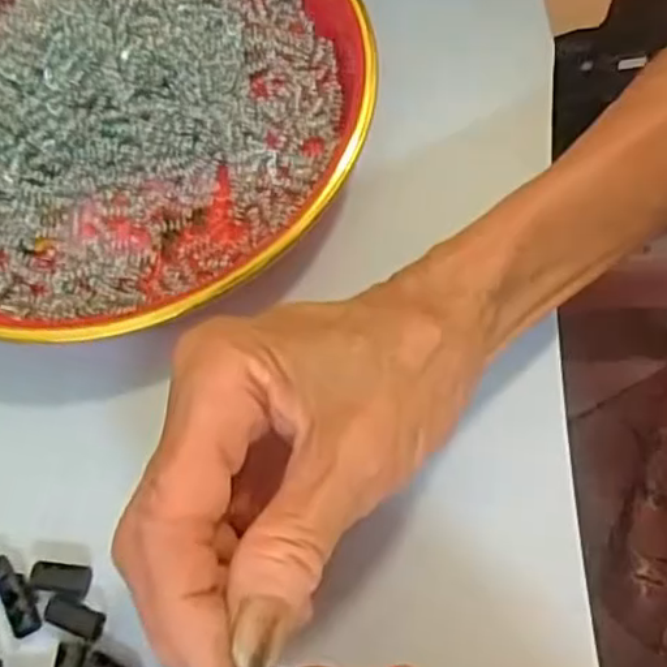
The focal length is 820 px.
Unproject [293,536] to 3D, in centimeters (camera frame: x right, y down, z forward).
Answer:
(-1.0, 4.9, 20.4)

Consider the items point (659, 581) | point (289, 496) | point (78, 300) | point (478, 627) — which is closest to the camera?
point (289, 496)

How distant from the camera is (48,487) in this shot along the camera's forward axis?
0.962 ft

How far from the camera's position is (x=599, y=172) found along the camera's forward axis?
10.44 inches

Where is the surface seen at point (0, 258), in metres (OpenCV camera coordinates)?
(-0.130, -0.030, 0.319)

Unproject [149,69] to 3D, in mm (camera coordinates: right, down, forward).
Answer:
(-75, -107, 323)

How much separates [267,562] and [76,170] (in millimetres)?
193

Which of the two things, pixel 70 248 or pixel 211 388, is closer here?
pixel 211 388

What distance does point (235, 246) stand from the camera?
313 mm

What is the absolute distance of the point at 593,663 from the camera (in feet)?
0.829

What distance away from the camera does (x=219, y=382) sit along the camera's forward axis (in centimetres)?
21.3

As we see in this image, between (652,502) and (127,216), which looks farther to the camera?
(652,502)

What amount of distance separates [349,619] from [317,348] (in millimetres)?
92

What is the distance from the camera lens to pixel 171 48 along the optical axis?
327 mm

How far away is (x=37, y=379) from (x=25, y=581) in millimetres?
72

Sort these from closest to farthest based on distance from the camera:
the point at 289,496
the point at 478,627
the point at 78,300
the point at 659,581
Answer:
the point at 289,496, the point at 478,627, the point at 78,300, the point at 659,581

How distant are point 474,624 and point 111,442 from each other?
0.136 metres

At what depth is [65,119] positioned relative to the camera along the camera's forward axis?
322mm

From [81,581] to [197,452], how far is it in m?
0.095

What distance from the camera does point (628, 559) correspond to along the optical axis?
40.2 centimetres

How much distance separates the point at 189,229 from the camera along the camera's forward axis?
321mm

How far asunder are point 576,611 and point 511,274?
10.4cm

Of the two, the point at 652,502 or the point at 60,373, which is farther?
the point at 652,502
